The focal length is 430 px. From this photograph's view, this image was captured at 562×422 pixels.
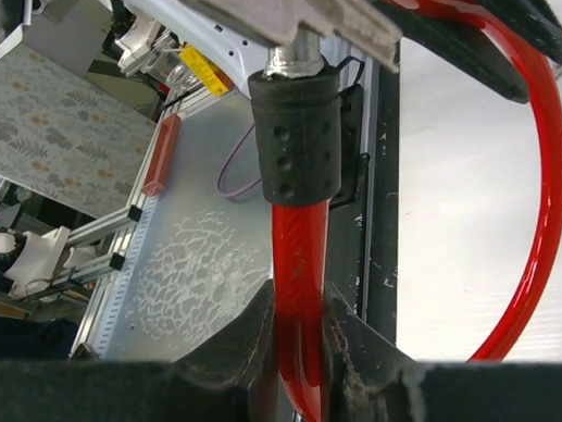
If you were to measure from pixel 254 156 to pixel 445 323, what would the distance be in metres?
0.430

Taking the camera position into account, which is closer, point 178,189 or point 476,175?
point 476,175

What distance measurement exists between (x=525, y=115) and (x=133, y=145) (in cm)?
231.7

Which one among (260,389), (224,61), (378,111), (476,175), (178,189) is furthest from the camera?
(178,189)

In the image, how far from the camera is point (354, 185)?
1.689 ft

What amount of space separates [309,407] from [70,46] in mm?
2767

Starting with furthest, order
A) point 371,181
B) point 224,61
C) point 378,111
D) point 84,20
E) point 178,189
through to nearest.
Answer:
1. point 84,20
2. point 178,189
3. point 378,111
4. point 371,181
5. point 224,61

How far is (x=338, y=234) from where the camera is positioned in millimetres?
498

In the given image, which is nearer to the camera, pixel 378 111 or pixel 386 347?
pixel 386 347

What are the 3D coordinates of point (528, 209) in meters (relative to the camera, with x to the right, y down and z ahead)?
(0.221, -0.002, 0.368)

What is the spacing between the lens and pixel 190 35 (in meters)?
0.461

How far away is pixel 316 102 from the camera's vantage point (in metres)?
0.089

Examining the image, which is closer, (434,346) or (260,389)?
(260,389)

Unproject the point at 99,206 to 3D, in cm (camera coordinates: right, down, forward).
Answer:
(-92.3, -2.3, 221.5)

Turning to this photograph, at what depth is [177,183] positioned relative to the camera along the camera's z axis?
0.831m

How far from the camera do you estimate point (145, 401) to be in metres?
0.033

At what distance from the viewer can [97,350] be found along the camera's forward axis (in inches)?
27.93

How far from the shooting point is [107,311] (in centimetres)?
75.4

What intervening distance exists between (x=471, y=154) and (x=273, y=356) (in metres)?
0.405

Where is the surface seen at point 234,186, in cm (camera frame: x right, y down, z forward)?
(-7.4, -3.9, 69.5)

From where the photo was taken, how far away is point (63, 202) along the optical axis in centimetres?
211.6

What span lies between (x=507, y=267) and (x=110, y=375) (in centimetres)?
38.5
